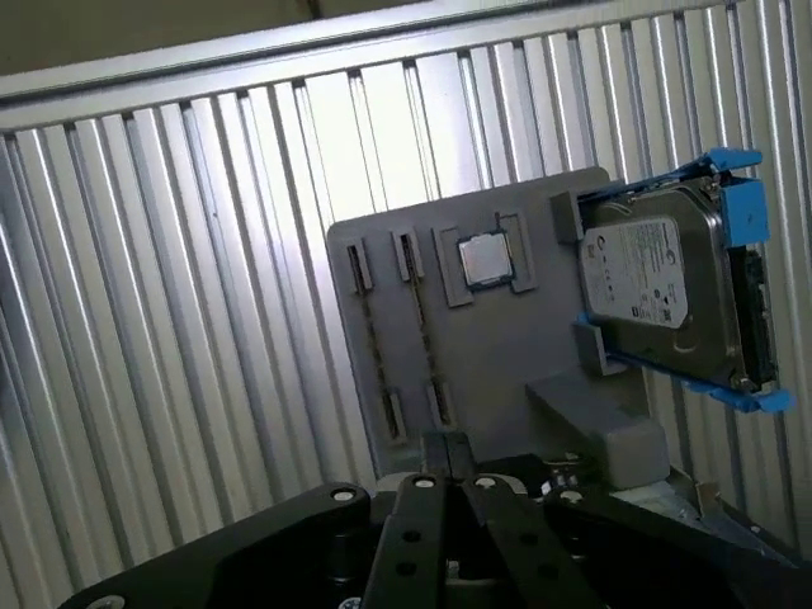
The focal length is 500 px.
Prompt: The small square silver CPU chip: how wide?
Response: 3.3 cm

